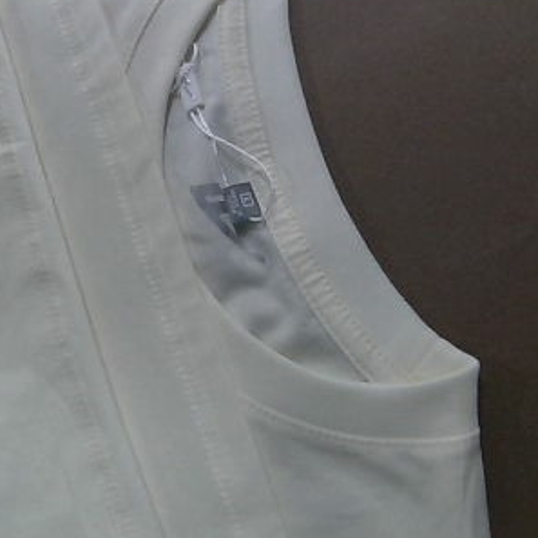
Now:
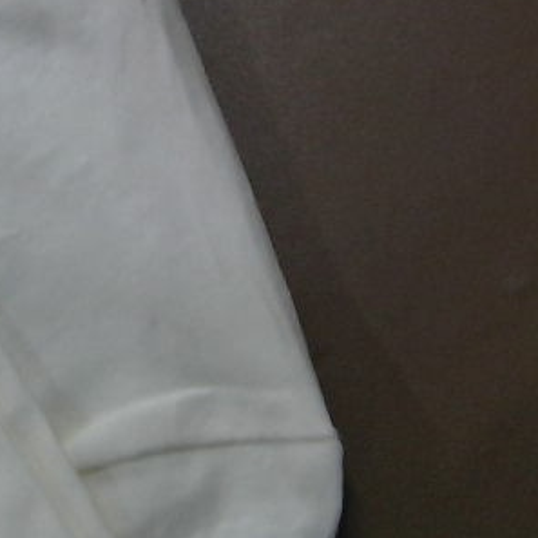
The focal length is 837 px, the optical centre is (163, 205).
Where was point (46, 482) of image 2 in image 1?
out of view
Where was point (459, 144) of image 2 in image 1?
out of view
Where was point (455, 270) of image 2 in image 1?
out of view
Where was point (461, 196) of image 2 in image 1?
out of view
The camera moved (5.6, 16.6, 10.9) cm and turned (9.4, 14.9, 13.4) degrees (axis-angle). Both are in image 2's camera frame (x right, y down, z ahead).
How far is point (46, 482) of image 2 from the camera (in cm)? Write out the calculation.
Same point in image 1: out of view, so can't triangulate
Depth ≈ 15.9 cm
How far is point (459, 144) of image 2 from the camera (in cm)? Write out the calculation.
Same point in image 1: out of view, so can't triangulate
Depth ≈ 17.2 cm
